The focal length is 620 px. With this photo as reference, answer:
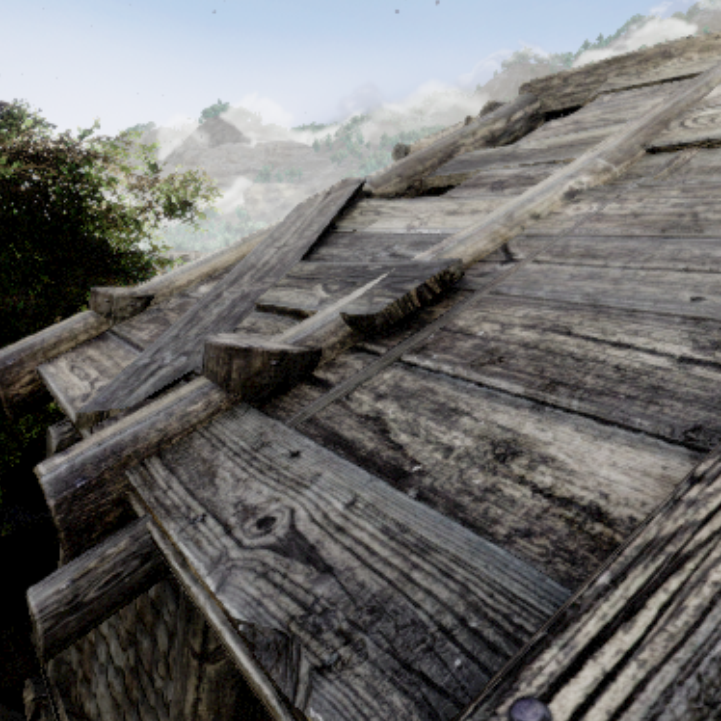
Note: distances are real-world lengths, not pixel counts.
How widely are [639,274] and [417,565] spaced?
1676mm

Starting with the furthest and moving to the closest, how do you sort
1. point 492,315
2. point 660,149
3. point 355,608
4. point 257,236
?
1. point 257,236
2. point 660,149
3. point 492,315
4. point 355,608

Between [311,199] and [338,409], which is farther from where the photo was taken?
[311,199]

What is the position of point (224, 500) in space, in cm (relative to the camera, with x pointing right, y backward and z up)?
(-47, -212, -46)

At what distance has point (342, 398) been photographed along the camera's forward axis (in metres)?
2.59

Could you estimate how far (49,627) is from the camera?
2025 millimetres

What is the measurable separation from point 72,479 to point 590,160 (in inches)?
138

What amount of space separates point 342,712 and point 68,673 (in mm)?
4961

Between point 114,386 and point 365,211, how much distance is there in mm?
2818

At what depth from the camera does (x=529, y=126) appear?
7004 millimetres

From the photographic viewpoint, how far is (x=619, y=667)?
0.99 metres

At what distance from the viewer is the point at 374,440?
226cm

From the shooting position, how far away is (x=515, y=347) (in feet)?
8.19

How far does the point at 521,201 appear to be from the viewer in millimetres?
3724

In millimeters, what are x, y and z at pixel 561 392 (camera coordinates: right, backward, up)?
(644, -2160, -89)

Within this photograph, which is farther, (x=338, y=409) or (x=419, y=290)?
(x=419, y=290)

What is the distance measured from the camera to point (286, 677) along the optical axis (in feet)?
4.93

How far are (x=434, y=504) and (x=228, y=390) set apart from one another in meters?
1.20

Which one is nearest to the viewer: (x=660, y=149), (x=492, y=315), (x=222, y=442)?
(x=222, y=442)

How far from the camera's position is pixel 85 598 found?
208 cm

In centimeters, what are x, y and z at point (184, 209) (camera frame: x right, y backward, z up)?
(-410, -1351, 350)

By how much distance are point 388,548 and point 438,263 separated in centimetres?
178
